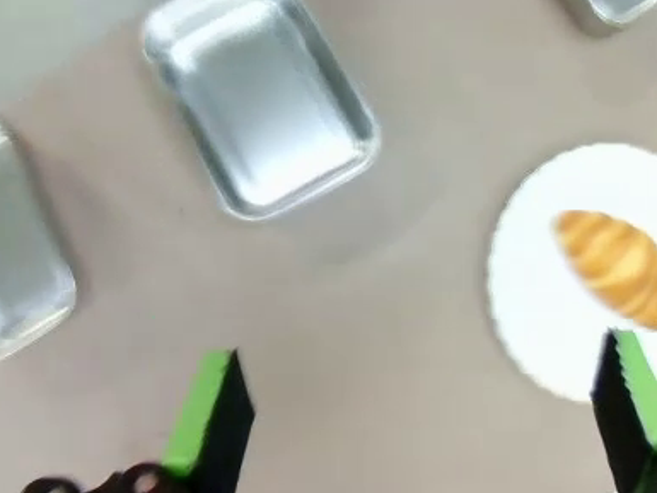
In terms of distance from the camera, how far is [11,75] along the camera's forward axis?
143.0cm

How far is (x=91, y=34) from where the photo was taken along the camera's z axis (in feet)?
4.695

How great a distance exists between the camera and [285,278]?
503 mm

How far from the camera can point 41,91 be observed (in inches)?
19.60

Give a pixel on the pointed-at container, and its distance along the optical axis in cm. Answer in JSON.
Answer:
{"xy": [260, 89], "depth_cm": 50.0}

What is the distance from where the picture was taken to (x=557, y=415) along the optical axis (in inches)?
19.98

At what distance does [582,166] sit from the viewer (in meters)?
0.494

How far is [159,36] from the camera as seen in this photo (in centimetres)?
46.1

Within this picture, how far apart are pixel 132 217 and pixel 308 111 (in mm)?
171

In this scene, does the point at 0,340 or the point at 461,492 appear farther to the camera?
the point at 461,492

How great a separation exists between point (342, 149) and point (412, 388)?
0.206 m

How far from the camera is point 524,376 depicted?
507 millimetres

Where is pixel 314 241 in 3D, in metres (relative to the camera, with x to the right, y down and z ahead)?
(-0.011, -0.004, 0.504)

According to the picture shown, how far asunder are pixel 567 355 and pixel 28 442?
482 mm

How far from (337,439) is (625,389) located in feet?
1.373

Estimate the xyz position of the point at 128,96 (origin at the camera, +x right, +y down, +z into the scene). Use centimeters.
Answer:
(-17.2, -12.5, 50.0)

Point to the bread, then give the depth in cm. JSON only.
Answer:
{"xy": [616, 268], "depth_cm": 46.4}
